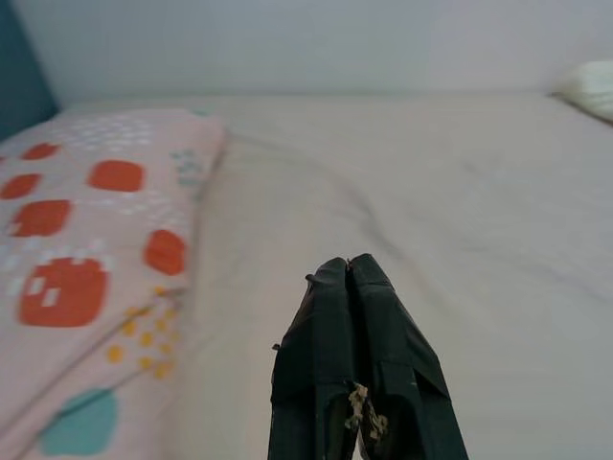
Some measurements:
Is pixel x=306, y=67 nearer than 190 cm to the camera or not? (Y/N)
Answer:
Y.
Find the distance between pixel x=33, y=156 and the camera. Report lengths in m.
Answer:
About 0.446 m.
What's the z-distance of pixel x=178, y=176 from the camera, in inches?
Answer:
About 19.3 in.
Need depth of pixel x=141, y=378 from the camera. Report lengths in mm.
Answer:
About 310 mm.
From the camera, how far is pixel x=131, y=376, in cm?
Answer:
About 30.5 cm.
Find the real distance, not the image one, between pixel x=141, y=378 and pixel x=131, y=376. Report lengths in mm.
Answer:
About 8 mm.
